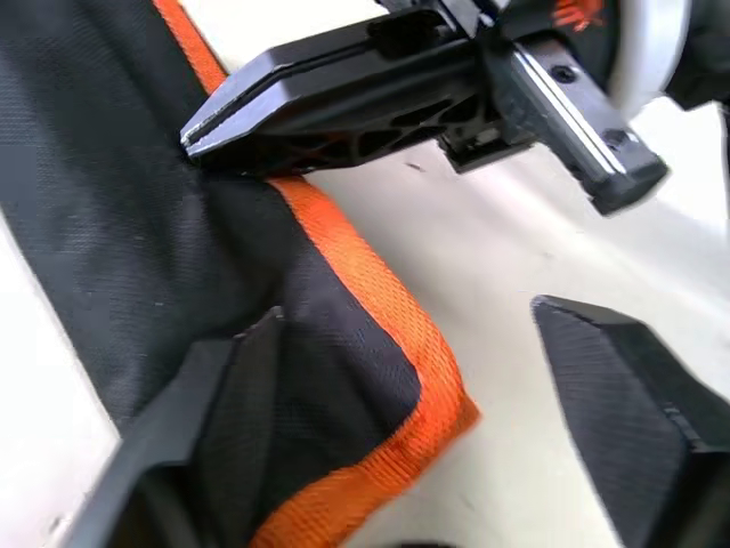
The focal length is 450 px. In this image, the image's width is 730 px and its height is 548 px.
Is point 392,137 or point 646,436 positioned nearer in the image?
point 646,436

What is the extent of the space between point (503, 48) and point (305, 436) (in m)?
0.098

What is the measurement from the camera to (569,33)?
108mm

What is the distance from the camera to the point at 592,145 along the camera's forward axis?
100mm

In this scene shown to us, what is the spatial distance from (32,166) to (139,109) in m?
0.026

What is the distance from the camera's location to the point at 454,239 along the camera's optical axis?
16.6 centimetres

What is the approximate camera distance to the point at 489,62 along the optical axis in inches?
4.31

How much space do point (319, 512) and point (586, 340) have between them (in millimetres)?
56

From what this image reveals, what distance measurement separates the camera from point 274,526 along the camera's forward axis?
3.03 inches

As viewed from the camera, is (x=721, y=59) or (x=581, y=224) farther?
(x=581, y=224)

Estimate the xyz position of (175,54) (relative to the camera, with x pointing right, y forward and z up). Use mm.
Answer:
(-49, 114, 56)

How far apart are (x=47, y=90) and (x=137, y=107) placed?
19 mm

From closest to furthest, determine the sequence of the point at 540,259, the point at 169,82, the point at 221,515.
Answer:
1. the point at 221,515
2. the point at 169,82
3. the point at 540,259

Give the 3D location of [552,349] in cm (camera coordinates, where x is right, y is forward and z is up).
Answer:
(3.8, 9.0, -1.5)

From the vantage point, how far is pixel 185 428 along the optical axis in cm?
5.8

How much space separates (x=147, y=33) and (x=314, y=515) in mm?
119

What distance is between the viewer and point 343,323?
0.101 m

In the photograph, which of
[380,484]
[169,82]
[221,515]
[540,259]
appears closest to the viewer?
[221,515]

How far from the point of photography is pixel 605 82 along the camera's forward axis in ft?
0.397

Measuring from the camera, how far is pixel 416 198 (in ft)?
0.556

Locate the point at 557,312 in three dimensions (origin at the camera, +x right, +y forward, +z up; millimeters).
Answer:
(38, 88, -8)

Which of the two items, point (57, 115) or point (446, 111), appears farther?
point (446, 111)

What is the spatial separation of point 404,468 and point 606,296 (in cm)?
12.5
